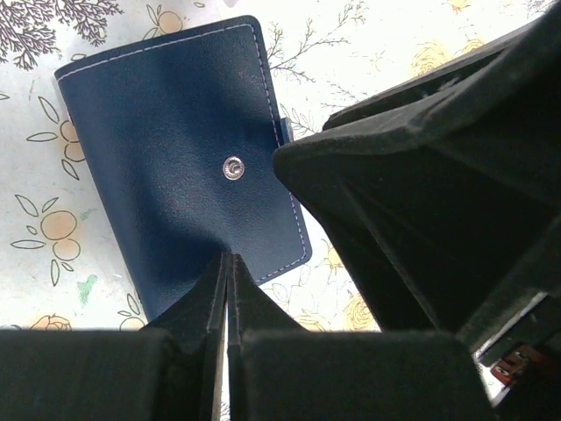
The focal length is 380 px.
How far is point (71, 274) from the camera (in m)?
0.146
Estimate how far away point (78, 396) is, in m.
0.030
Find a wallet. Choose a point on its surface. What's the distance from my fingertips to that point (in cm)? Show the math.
Where the fingertips would meet: at (228, 262), depth ≈ 14.9 cm
Wallet: at (168, 96), depth ≈ 13.2 cm
Ahead = object depth - fingertip depth = 13.2 - 14.9 = -1.7 cm
Right of the fingertips ≈ -2.1 cm
Down from the fingertips ≈ -6.0 cm
Straight-line distance = √(ahead² + right² + down²) = √((-1.7)² + (-2.1)² + (-6.0)²) = 6.6 cm
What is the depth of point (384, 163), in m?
0.084
